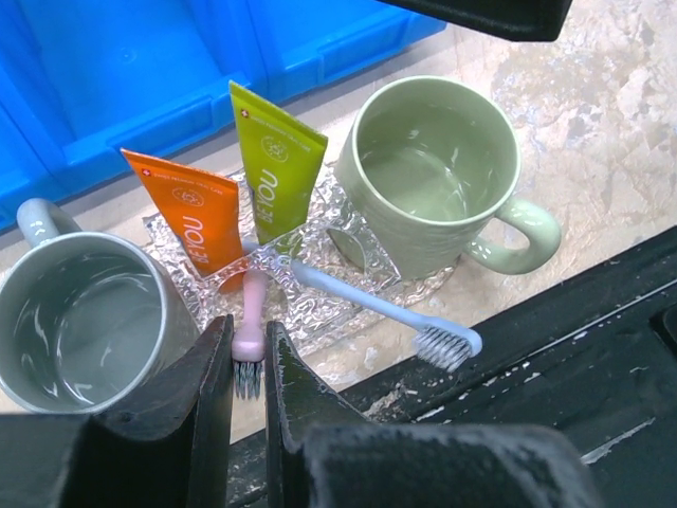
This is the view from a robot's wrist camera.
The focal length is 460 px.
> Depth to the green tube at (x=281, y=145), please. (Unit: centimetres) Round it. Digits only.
18
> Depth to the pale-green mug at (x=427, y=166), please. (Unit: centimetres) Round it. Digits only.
32
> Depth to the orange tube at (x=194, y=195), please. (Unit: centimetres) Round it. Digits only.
18
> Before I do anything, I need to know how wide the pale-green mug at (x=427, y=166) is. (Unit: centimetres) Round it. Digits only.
9
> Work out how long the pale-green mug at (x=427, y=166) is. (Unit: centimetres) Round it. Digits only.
13
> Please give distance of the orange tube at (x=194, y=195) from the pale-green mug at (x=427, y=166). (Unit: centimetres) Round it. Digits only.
20
